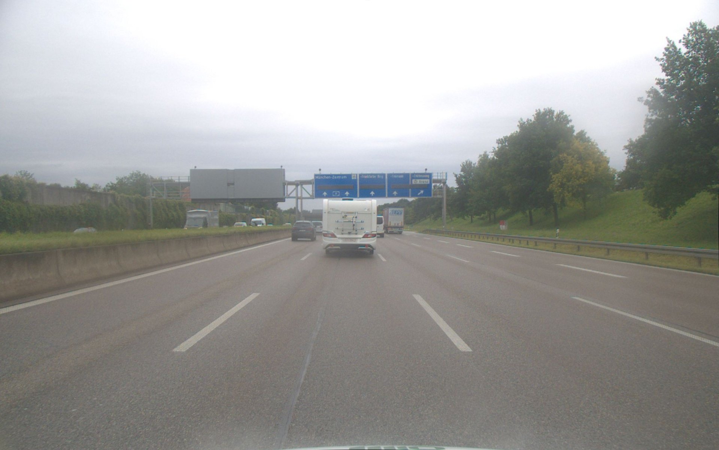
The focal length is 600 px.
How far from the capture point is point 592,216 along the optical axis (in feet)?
226

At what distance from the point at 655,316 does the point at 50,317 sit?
9.99m

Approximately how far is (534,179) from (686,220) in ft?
80.5

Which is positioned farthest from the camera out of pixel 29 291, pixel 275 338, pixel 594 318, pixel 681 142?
pixel 681 142

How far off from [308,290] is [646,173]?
1394 inches

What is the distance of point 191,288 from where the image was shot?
1367 centimetres

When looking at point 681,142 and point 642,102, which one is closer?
point 681,142

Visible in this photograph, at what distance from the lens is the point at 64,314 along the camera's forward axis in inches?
389

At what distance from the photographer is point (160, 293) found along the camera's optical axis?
1286 cm

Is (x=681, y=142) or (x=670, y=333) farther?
(x=681, y=142)

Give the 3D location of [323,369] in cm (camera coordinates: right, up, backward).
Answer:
(-45, -150, -645)

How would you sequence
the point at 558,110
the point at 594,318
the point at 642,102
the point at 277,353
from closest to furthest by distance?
the point at 277,353 → the point at 594,318 → the point at 642,102 → the point at 558,110

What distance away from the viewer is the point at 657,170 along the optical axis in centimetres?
3936

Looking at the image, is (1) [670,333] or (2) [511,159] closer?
(1) [670,333]

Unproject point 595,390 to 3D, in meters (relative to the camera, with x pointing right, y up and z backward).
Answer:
(2.15, -1.50, -5.66)

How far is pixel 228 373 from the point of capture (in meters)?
6.29

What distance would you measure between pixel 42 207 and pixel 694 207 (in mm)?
66830

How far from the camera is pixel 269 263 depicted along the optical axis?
22617 mm

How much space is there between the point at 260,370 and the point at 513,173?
69111 mm

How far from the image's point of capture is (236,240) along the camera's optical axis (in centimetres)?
3426

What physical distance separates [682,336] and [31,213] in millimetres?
70028

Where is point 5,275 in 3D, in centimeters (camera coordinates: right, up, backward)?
(-674, -95, -1132)

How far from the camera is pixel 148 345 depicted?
7.64 meters
